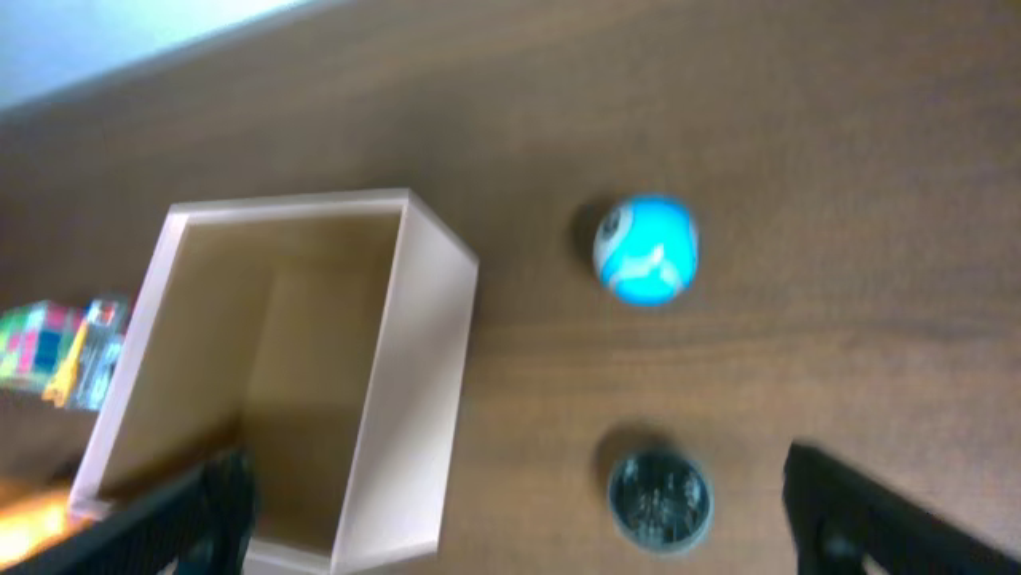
the blue ball span across: 0.055 meters.
estimated depth of the blue ball: 0.278 meters.
